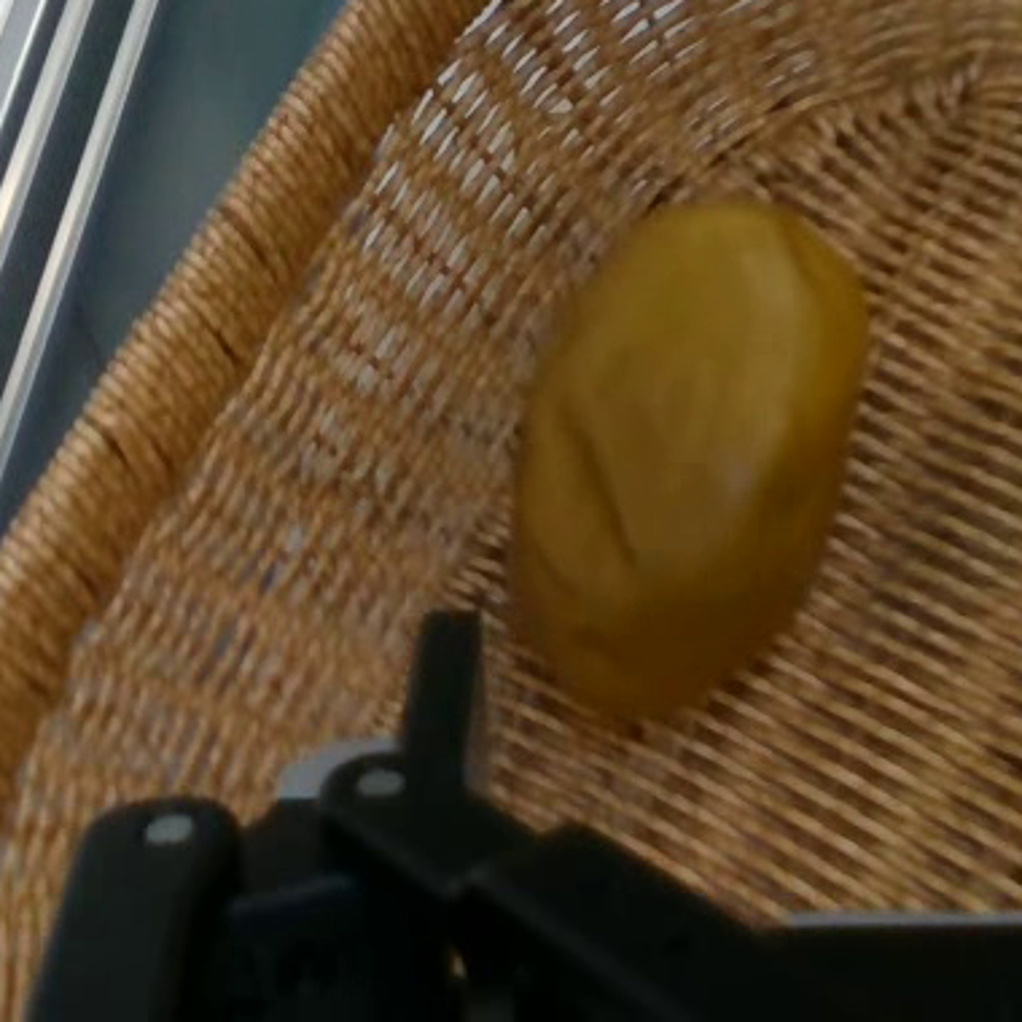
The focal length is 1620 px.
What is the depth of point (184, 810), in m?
0.126
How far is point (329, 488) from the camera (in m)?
0.314
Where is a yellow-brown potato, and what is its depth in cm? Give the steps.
Position in the image: (692, 450)
Endpoints: (626, 718), (736, 197)
Size in pixels = √((736 - 626)² + (718 - 197)²) = 532 px
Physical size ≈ 9.1 cm
Depth = focal length × physical size / size in pixels = 1620 × 9.1 / 532 = 27.7 cm
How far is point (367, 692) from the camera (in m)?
0.308
